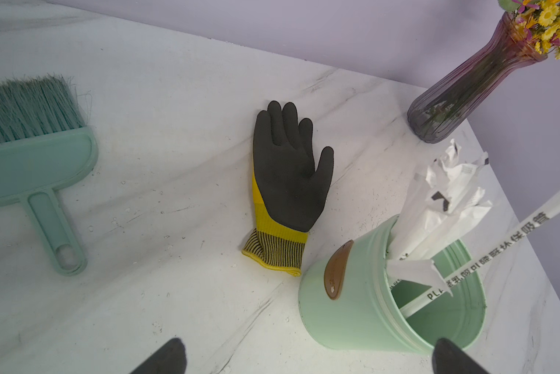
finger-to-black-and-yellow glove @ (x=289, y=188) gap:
0.252 meters
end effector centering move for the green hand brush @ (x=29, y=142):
0.265 meters to the left; 0.038 meters up
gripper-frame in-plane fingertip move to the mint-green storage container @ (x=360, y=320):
0.040 meters to the right; 0.077 meters down
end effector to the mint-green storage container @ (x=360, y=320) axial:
0.081 meters
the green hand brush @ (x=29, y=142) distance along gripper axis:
0.173 meters
